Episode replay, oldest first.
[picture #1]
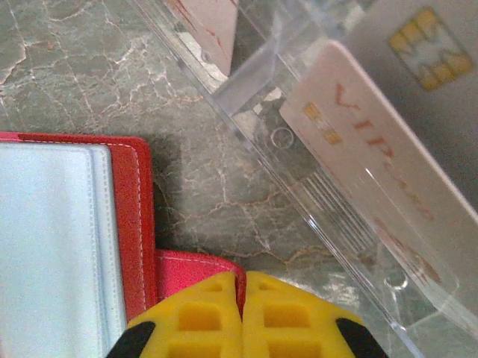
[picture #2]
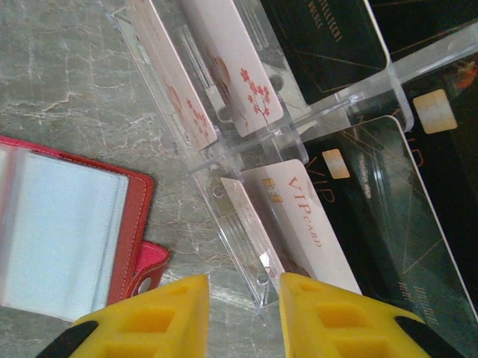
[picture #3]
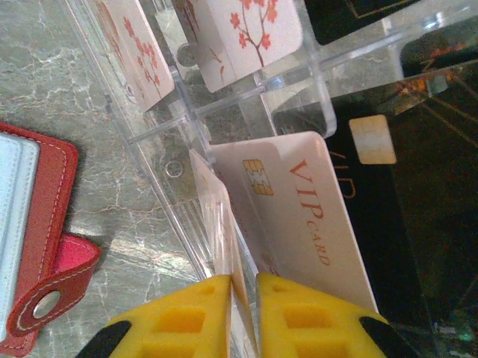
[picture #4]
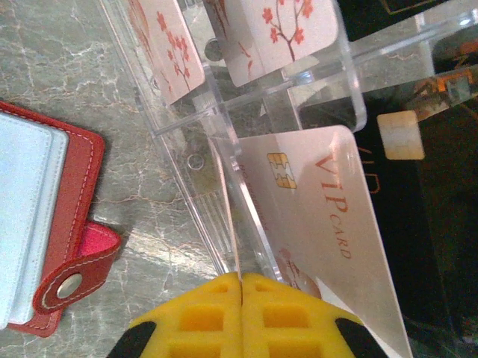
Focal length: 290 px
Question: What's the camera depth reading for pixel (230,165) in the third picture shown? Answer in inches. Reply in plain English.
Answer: Pixel (230,165) in the third picture shown lies at roughly 3.7 inches from the camera.

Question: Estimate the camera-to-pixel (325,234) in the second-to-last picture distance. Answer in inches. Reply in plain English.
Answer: Relative to the camera, pixel (325,234) in the second-to-last picture sits at a depth of 2.8 inches.

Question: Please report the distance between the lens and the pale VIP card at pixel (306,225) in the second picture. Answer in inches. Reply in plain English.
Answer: Seen from the camera, the pale VIP card at pixel (306,225) in the second picture lies at a depth of 4.5 inches.

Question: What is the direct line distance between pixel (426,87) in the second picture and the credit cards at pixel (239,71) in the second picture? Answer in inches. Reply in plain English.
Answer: The estimated distance from the credit cards at pixel (239,71) in the second picture to pixel (426,87) in the second picture is 2.5 inches.

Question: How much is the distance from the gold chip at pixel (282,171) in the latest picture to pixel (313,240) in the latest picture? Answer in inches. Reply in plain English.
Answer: As the crow flies, the gold chip at pixel (282,171) in the latest picture to pixel (313,240) in the latest picture is 0.9 inches.

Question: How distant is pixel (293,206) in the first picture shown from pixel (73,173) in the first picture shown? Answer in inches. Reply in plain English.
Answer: Taking depth into account, pixel (73,173) in the first picture shown and pixel (293,206) in the first picture shown are 2.9 inches apart.

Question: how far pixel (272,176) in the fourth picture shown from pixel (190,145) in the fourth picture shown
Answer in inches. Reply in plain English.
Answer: The distance from pixel (272,176) in the fourth picture shown to pixel (190,145) in the fourth picture shown is 2.0 inches.

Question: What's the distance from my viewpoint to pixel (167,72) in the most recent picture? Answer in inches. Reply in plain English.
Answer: From the lens, pixel (167,72) in the most recent picture is about 3.8 inches away.

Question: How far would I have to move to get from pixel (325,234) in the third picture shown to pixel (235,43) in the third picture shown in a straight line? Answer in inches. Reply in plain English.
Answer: Measured in 3D, the distance from pixel (325,234) in the third picture shown to pixel (235,43) in the third picture shown is 2.0 inches.

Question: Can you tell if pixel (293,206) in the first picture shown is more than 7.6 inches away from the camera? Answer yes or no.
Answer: No.

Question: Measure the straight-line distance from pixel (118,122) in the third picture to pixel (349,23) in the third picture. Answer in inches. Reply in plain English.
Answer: A string stretched from pixel (118,122) in the third picture to pixel (349,23) in the third picture would measure 3.7 inches.

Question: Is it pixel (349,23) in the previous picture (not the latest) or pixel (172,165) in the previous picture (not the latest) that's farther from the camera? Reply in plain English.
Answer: Of the two, pixel (349,23) in the previous picture (not the latest) and pixel (172,165) in the previous picture (not the latest), the farther is pixel (172,165) in the previous picture (not the latest).

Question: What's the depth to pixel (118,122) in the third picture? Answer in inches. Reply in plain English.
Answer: The estimated depth of pixel (118,122) in the third picture from the camera is 4.8 inches.

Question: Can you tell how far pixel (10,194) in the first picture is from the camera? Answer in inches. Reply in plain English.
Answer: The distance from the camera to pixel (10,194) in the first picture is 3.7 inches.

